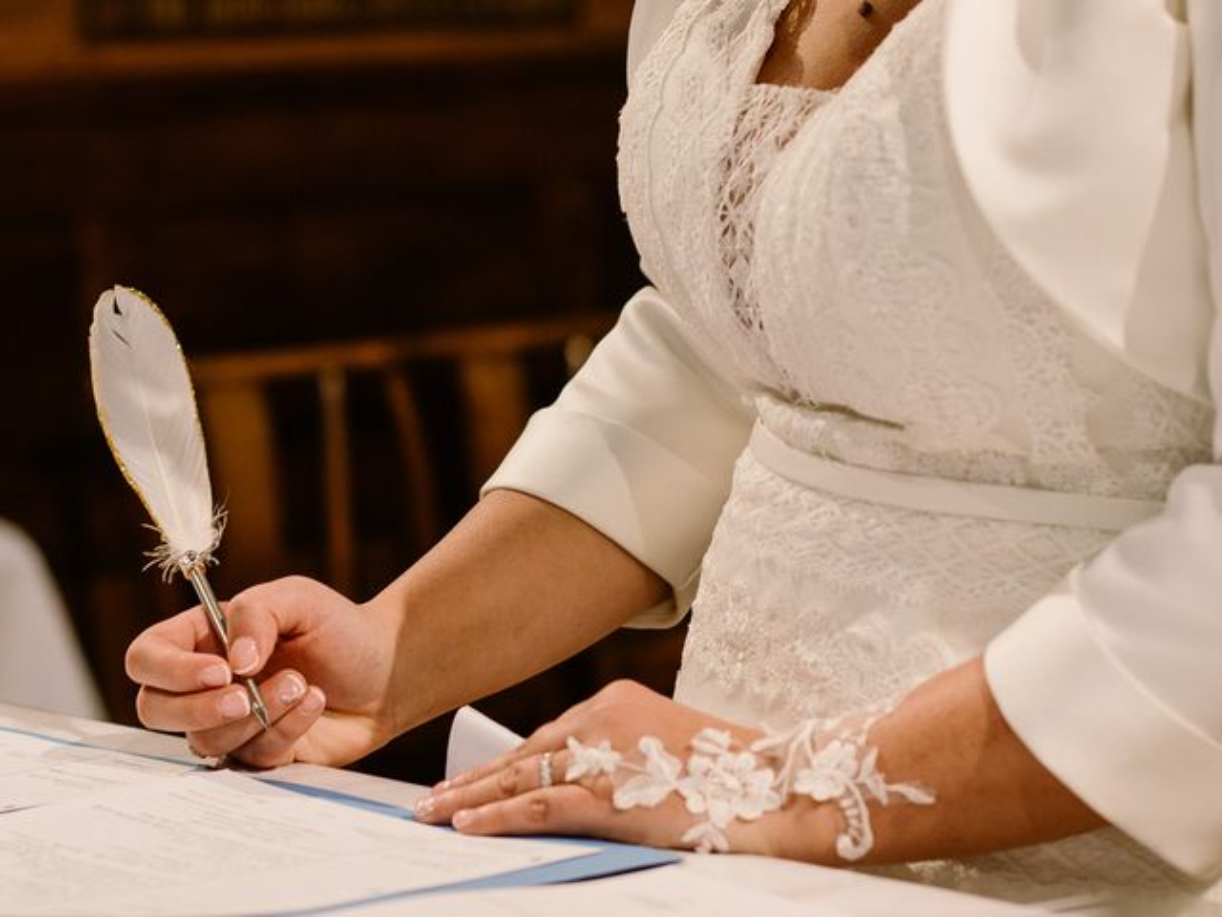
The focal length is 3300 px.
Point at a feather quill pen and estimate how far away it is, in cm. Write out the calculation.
Location: (159, 440)
Edges: (109, 291), (266, 726)
Apparent span = sqrt((266 - 109)^2 + (726 - 291)^2) = 462 px
True span: about 22.0 cm
Distance from the camera = focal length * true span / apparent span = 3300 * 22.0 / 462 = 157.1 cm
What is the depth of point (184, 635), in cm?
155.2
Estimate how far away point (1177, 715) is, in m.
1.316
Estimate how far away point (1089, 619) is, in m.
1.330
